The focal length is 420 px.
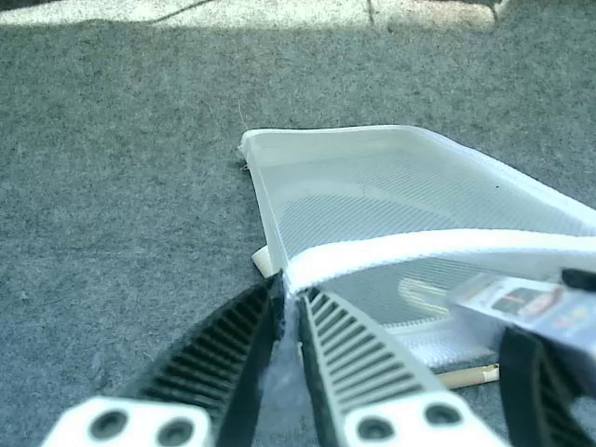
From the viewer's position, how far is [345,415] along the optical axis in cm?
7.9

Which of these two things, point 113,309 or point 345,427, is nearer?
point 345,427

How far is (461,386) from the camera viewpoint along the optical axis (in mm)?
289

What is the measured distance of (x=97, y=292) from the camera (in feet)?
1.01

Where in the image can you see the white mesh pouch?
(400, 196)

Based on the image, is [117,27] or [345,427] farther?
[117,27]

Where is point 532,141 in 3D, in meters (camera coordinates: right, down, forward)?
(0.178, -0.062, 0.320)

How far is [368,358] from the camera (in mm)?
95

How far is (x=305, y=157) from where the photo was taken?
1.058 ft

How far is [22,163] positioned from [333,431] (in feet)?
1.11

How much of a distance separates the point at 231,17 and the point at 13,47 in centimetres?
17.8

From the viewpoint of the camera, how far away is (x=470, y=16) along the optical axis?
0.34m

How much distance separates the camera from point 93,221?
0.32 metres

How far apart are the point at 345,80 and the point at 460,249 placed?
0.752 ft

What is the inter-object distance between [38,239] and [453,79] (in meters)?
0.34

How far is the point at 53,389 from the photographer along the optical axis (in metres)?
0.30

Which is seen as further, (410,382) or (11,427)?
(11,427)

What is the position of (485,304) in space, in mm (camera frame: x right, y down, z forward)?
(61, 27, 137)
